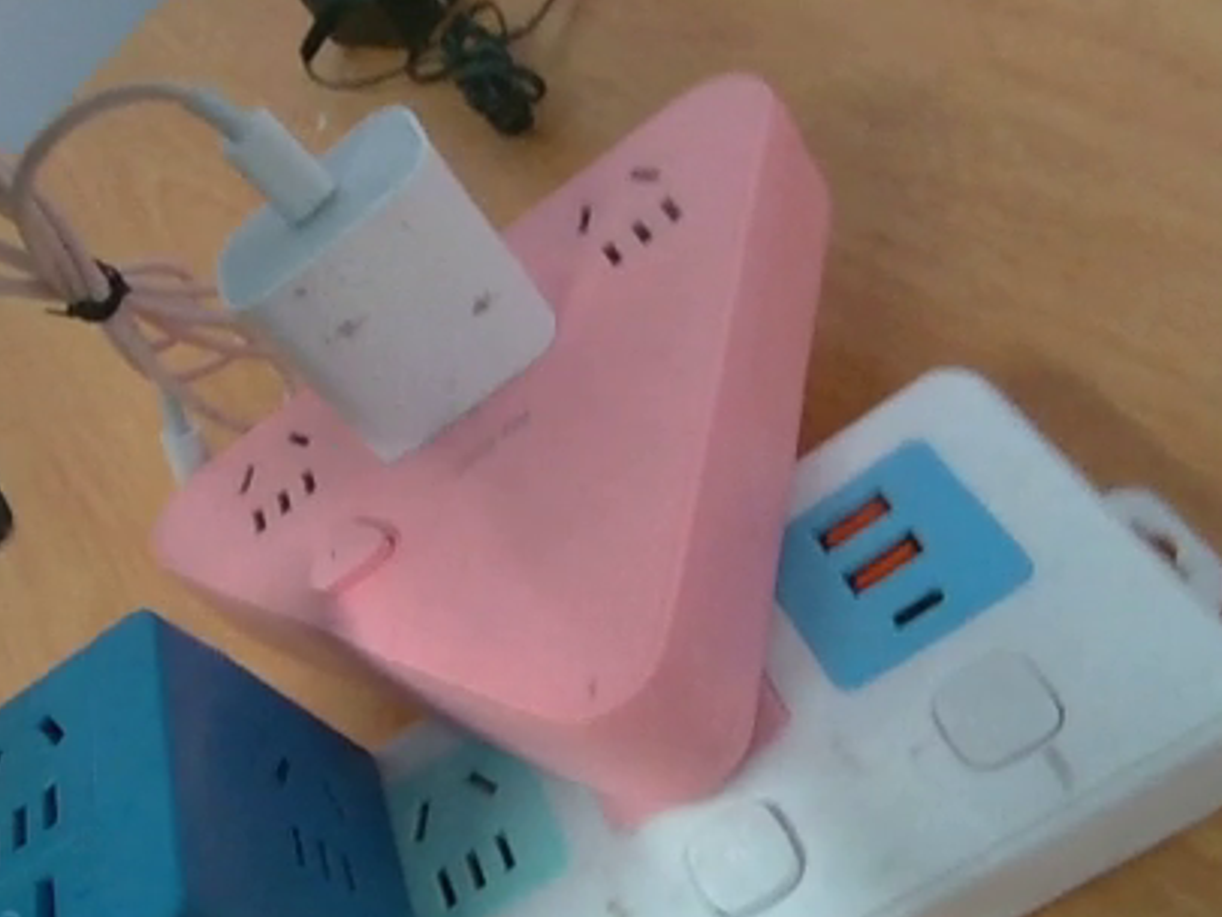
Q: Which side of the blue plug cube seen at (152,840) would you tap to send it away from the middle of the picture, right or left?
A: Right
Q: Counting pixel rows from the top of the image, which of the blue plug cube seen at (152,840) or the pink power strip has the higher row index?
A: The blue plug cube
Q: After rotating the picture half a turn, is the blue plug cube seen at (152,840) on the right or left of the white plug?
A: Right
Q: Suppose the white plug gets flicked horizontally so it crosses the whole picture before leaving. Does it go left or right?
A: Right
